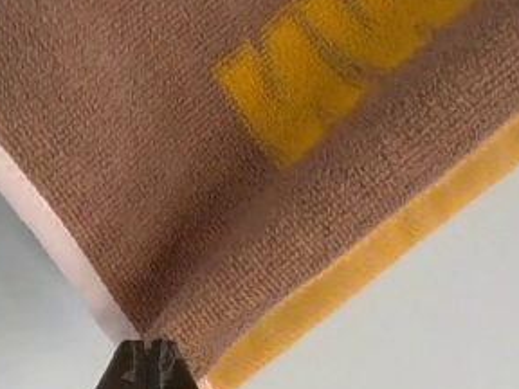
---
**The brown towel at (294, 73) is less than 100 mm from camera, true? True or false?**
false

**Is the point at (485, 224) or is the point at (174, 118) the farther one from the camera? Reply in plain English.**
The farther one is the point at (485, 224).

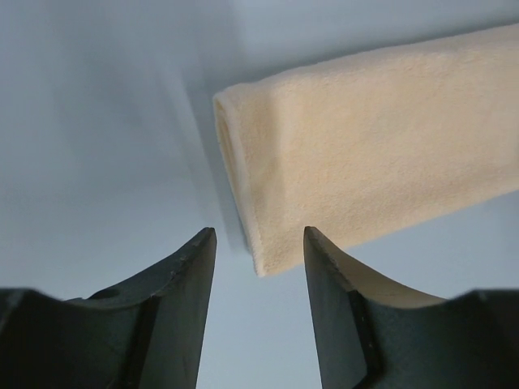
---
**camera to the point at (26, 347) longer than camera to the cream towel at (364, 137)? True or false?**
false

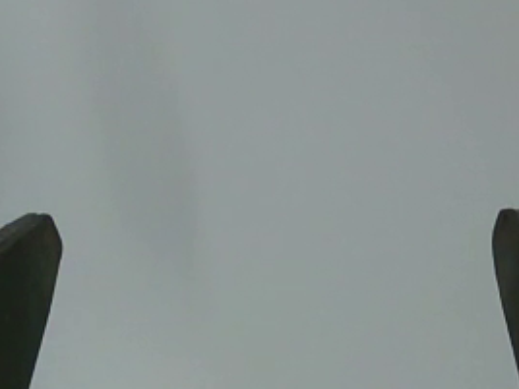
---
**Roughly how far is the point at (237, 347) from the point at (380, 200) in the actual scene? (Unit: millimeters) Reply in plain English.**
My estimate is 103 mm.

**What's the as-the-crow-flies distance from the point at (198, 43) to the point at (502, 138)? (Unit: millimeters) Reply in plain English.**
About 175 mm apart.

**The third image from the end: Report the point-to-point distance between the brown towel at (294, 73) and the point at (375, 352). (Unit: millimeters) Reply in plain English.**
Straight line: 116 mm.

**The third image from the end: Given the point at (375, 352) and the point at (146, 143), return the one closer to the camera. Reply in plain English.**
The point at (146, 143) is nearer.

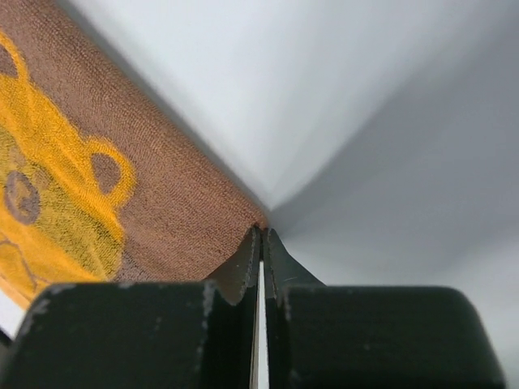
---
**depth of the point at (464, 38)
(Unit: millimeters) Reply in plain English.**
The depth is 84 mm.

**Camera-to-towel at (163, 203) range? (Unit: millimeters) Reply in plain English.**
I'd estimate 167 mm.

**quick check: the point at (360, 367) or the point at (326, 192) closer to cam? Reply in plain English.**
The point at (360, 367) is nearer the lens.

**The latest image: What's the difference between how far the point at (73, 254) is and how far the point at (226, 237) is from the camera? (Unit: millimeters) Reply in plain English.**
The gap is 44 mm.

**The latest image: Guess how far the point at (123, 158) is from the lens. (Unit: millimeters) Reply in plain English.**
Looks like 162 mm.

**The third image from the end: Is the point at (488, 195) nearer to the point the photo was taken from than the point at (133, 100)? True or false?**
false

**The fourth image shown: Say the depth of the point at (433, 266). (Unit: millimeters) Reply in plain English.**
It's roughly 117 mm from the lens.

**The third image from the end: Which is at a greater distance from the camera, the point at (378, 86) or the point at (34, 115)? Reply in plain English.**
Farther: the point at (378, 86)

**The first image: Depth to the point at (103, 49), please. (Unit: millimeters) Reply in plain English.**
176 mm, roughly.

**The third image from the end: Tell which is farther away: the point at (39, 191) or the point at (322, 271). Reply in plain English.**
The point at (39, 191) is further away.

